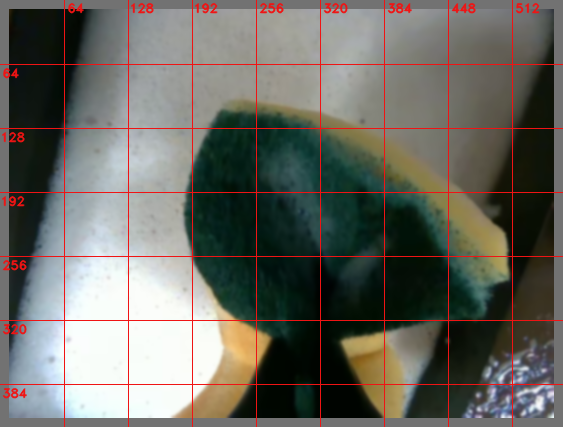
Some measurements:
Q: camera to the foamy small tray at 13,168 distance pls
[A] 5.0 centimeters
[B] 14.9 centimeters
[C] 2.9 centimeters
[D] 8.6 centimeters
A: B
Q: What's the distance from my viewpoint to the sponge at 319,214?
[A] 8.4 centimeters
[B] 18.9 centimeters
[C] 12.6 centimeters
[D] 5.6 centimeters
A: A
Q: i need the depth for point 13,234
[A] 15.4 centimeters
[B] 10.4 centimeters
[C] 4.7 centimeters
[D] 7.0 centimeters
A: A
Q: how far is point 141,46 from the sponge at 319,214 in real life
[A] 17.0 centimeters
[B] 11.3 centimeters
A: B
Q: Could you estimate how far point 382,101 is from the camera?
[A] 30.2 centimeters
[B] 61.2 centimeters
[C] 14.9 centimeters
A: C
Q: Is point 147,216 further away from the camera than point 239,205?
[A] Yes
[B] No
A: A
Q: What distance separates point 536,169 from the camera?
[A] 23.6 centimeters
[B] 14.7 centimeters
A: B
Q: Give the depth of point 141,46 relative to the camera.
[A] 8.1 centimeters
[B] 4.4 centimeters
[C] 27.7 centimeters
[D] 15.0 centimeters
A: D
